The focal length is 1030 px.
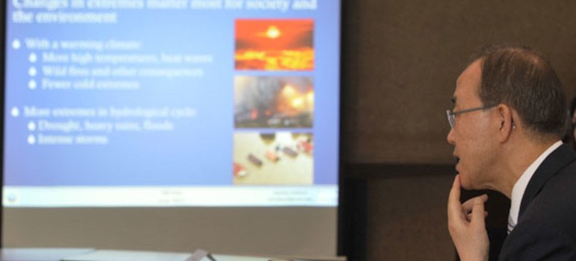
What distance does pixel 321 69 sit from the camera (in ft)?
19.5

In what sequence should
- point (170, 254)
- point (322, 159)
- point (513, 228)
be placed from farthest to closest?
1. point (322, 159)
2. point (170, 254)
3. point (513, 228)

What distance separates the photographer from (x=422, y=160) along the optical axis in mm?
6255

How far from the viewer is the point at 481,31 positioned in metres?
6.19

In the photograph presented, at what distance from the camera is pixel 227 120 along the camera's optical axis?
5944 millimetres

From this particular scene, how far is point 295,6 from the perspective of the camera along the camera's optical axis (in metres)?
5.91

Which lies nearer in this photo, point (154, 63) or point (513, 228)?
point (513, 228)

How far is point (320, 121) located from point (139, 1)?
49.0 inches

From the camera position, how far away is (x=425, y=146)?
6.25 m

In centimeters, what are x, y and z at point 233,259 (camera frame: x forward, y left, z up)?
(427, 22, -53)

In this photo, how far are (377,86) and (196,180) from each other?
1238 mm

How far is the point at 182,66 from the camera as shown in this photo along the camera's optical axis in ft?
19.5

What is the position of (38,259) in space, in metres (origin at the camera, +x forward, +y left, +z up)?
(4.26, 1.03, -0.53)

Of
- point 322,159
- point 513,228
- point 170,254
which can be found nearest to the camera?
point 513,228

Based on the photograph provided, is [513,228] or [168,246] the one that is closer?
[513,228]

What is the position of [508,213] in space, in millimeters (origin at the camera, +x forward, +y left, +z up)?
(2918, -625, -235)

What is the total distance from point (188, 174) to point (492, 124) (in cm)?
376

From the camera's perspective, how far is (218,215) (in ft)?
19.6

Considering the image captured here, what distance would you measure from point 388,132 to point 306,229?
81 centimetres

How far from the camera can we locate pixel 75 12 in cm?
592

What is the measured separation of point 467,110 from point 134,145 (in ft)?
12.4

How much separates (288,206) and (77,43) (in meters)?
1.53

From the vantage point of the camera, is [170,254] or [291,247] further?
[291,247]
